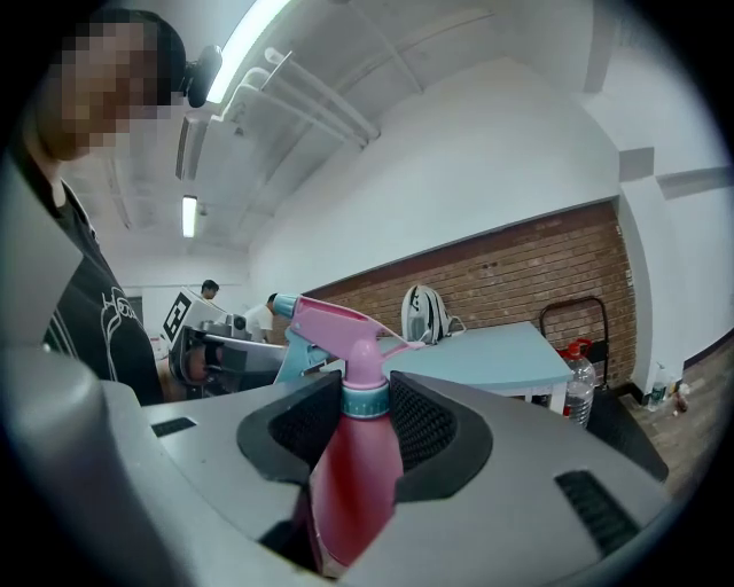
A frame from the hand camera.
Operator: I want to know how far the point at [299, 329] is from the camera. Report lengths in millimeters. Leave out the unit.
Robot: 105
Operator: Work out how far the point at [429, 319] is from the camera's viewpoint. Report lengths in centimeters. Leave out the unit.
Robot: 108.2
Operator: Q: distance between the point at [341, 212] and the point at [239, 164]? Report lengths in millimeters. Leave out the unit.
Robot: 1660
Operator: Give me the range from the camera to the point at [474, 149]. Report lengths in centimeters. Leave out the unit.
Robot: 98.2
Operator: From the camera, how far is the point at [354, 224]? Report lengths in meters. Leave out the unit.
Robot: 1.701
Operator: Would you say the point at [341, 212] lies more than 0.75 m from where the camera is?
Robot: yes
